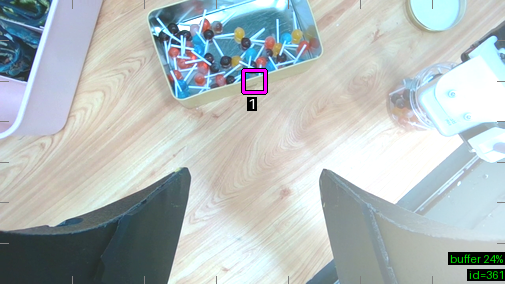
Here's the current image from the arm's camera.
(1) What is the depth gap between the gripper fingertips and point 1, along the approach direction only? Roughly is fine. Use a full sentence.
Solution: In the pointing direction, the distance still to close between the jaws and point 1 is 18 centimeters.
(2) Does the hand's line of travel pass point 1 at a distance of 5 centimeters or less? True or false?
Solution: False.
